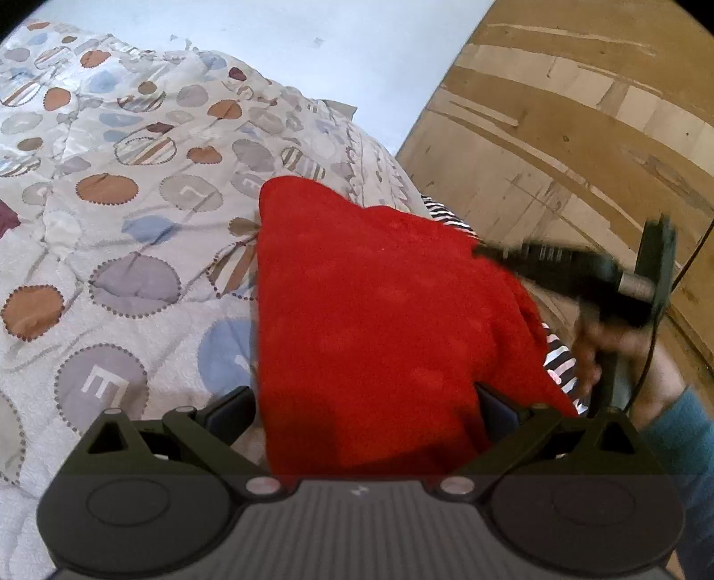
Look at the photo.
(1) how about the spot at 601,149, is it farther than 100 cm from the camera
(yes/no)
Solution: No
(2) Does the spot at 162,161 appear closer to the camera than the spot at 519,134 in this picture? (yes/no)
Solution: Yes
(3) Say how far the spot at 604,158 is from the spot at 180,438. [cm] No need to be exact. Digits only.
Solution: 98
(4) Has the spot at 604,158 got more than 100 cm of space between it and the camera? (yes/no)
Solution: No
